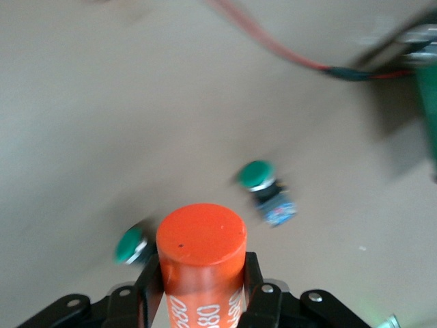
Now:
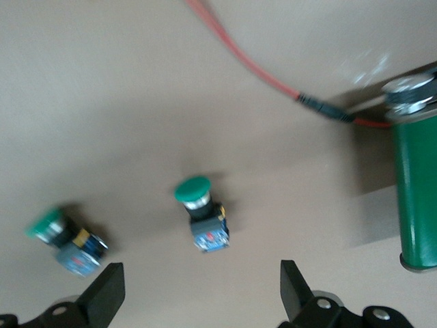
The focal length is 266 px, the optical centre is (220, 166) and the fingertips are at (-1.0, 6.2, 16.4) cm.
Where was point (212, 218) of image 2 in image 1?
[278, 194]
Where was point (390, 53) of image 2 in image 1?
[383, 14]
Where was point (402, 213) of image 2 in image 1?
[432, 139]
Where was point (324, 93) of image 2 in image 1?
[340, 60]
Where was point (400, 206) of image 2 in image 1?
[428, 133]
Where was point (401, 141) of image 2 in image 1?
[420, 82]
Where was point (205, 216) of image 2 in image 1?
[274, 193]
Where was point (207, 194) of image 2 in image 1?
[271, 173]
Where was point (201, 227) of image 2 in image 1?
[270, 204]
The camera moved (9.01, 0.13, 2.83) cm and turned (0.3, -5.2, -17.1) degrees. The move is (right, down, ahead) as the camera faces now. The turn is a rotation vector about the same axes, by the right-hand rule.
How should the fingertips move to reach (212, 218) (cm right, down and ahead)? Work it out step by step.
In image 1: (278, 194)
Lens distortion: small
With the camera's turn undone = (278, 194) rotated by (-0.3, 5.2, 17.1) degrees = (292, 216)
Parallax in x = 292 - 212 = 80 px
Pixels from centre = 292 - 220 = 72 px
Depth = (focal length × move right - pixels from centre × move ahead) / parallax = (266 × 9.01 - 72 × 2.83) / 80 = (2396.66 - 203.76) / 80 = 2192.9 / 80 = 27.4 cm
Right of the camera = (x - centre x) × depth / focal length = (212 - 220) × 27.4 / 266 = -0.8 cm
Down from the camera = (y - centre y) × depth / focal length = (218 - 166) × 27.4 / 266 = 5.4 cm
From the fingertips = (right, down, depth) - fingertips = (-0.8, 5.4, 27.4) - (-1.0, 6.2, 16.4) = (0.2, -0.8, 11.0) cm
Would the fingertips close on that exact spot? no
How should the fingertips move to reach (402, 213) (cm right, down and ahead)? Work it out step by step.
In image 1: (432, 139)
Lens distortion: small
With the camera's turn undone = (432, 139) rotated by (-0.3, 5.2, 17.1) degrees = (473, 211)
Parallax in x = 473 - 402 = 71 px
Pixels from centre = 473 - 220 = 253 px
Depth = (focal length × move right - pixels from centre × move ahead) / parallax = (266 × 9.01 - 253 × 2.83) / 71 = (2396.66 - 715.99) / 71 = 1680.67 / 71 = 23.7 cm
Right of the camera ≈ 16.4 cm
Down from the camera ≈ 4.2 cm
From the fingertips = (right, down, depth) - fingertips = (16.4, 4.2, 23.7) - (-1.0, 6.2, 16.4) = (17.4, -2.0, 7.3) cm
Would the fingertips close on that exact spot? no
